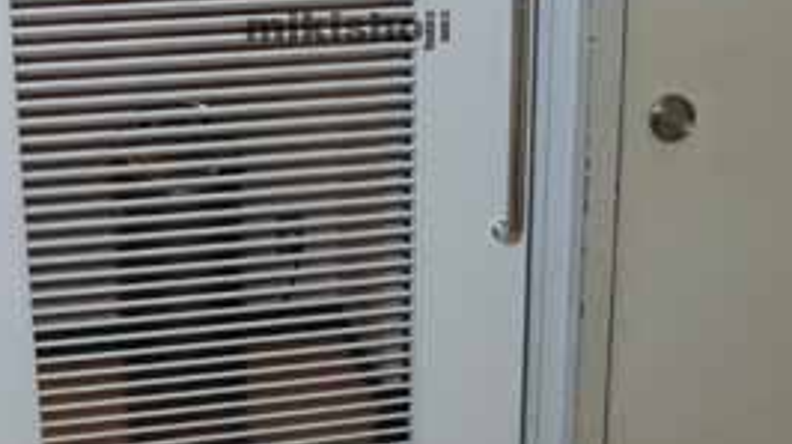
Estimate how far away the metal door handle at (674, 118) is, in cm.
188.3
